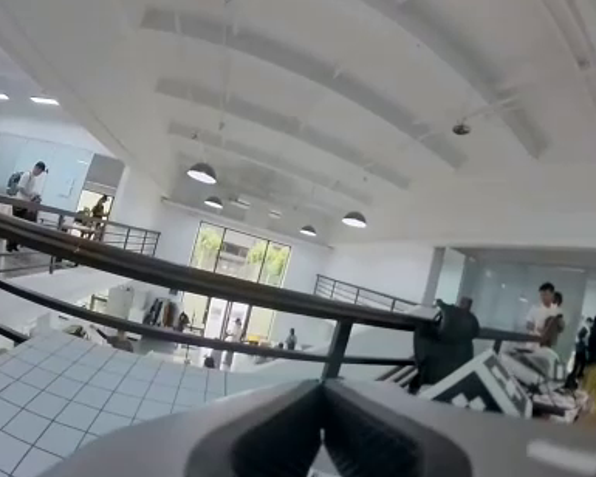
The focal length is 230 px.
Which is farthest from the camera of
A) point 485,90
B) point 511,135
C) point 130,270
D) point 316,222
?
point 316,222

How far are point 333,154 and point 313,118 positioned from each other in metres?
0.81

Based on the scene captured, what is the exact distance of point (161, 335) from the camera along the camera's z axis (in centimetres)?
65.7

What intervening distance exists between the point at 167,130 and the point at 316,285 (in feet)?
16.47

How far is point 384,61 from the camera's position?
7.815 feet

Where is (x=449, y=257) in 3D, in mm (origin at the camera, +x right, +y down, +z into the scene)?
(3300, 367, 4493)

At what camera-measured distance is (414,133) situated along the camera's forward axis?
3.34 meters

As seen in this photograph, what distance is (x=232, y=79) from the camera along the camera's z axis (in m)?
3.38

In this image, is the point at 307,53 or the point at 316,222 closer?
the point at 307,53

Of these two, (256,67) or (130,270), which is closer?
(130,270)

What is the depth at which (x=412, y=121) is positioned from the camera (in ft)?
10.66

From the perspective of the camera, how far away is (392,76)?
2576mm

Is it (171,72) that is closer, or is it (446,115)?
(446,115)

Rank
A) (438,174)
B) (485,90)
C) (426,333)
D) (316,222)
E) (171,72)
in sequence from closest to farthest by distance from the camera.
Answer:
(426,333) < (485,90) < (171,72) < (438,174) < (316,222)

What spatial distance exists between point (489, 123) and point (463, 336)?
3.25 meters

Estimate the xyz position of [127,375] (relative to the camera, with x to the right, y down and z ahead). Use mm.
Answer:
(-405, 307, 426)

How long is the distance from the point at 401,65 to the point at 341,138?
6.521 ft

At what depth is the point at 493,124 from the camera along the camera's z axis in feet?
8.16

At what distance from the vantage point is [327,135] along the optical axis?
169.99 inches

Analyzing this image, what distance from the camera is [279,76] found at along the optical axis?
315.2 centimetres

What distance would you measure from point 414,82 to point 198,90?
345.6cm

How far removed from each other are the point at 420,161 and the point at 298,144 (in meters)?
2.41

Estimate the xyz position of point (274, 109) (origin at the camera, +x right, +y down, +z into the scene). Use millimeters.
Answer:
(-428, -2314, 3954)
